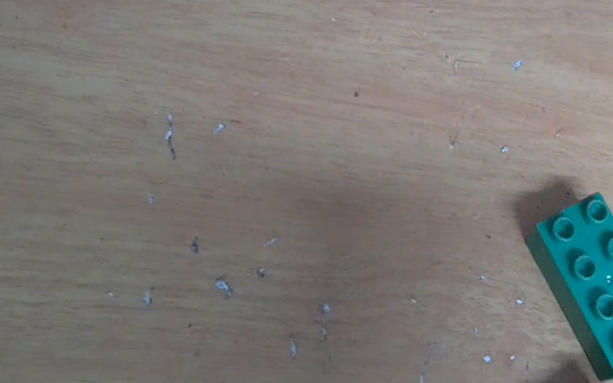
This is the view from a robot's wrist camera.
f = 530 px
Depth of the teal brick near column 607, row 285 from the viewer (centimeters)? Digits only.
18

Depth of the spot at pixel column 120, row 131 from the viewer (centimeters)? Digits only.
25

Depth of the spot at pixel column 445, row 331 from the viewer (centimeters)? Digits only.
20

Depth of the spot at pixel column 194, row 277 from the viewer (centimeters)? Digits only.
22

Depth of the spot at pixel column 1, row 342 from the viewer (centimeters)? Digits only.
22

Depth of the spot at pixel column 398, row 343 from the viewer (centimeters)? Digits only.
20

